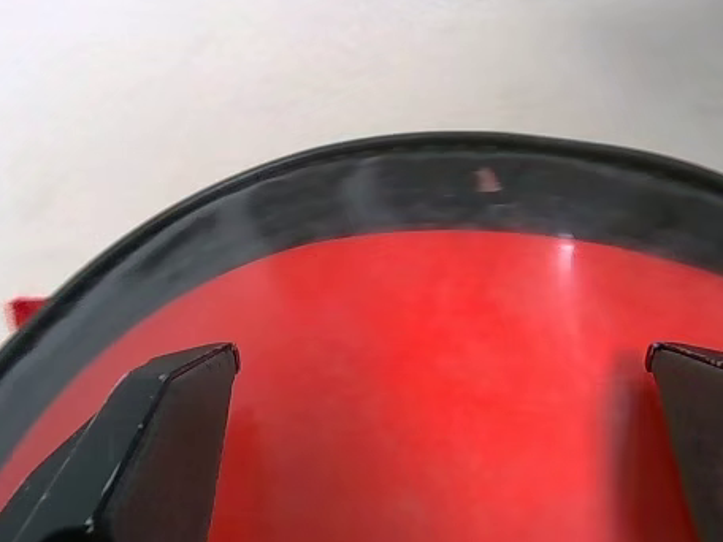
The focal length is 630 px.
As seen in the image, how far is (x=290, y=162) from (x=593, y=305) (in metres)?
0.08

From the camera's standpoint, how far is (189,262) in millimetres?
147

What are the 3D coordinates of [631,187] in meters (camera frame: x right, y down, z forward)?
(0.058, -0.018, 0.133)

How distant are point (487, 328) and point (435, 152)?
0.179 ft

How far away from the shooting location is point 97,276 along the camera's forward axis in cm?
14.4

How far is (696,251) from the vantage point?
125 millimetres

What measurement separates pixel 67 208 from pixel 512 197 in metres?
0.14

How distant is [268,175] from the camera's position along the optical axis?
6.30 inches

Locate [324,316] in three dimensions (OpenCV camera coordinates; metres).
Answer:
(-0.008, 0.009, 0.128)

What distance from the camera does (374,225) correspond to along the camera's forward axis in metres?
0.15

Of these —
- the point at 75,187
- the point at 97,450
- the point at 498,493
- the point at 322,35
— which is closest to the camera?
the point at 97,450

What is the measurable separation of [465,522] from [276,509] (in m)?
0.03

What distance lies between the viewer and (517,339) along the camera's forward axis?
118mm

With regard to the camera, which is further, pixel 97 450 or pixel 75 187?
pixel 75 187

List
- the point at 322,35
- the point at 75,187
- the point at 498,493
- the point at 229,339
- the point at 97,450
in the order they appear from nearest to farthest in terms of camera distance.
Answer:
the point at 97,450, the point at 498,493, the point at 229,339, the point at 75,187, the point at 322,35

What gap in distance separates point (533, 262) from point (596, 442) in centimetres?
4.3

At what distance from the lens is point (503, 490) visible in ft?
0.32

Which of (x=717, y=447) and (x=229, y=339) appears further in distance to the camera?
(x=229, y=339)

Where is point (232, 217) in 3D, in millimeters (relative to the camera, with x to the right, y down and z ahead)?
(-31, -13, 154)

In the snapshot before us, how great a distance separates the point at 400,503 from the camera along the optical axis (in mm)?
99

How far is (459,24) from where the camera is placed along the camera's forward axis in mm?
262

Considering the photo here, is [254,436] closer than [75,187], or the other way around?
[254,436]

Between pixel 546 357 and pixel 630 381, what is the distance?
0.01 metres
